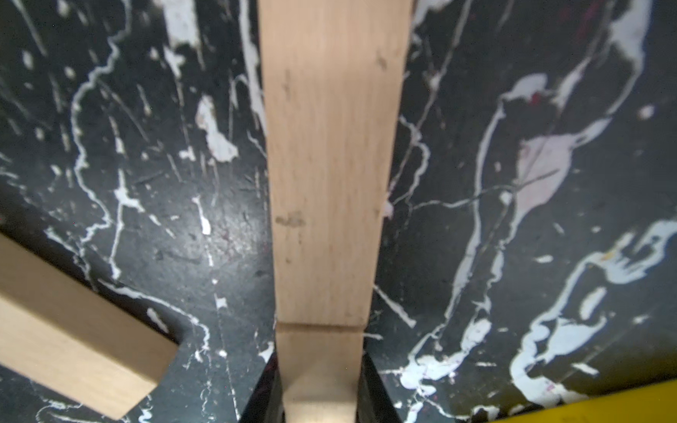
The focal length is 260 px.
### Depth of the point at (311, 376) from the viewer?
about 7.7 cm

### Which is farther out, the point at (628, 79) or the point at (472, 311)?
the point at (472, 311)

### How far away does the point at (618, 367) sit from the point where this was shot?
about 9.6 cm

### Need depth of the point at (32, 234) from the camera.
about 6.9 cm

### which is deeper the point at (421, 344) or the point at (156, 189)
the point at (421, 344)

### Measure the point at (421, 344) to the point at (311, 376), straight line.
about 3.9 cm

